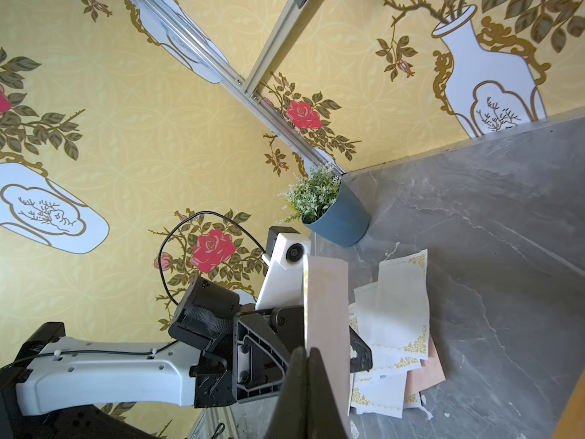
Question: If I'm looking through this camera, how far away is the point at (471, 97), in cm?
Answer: approx. 44.0 cm

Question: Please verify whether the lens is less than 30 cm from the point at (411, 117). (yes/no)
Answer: no

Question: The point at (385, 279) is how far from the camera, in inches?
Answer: approx. 16.9 in

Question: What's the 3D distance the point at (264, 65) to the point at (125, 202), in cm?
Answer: approx. 49.2 cm

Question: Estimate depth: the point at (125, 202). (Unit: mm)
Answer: approx. 666 mm

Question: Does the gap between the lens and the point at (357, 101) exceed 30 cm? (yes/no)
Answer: yes

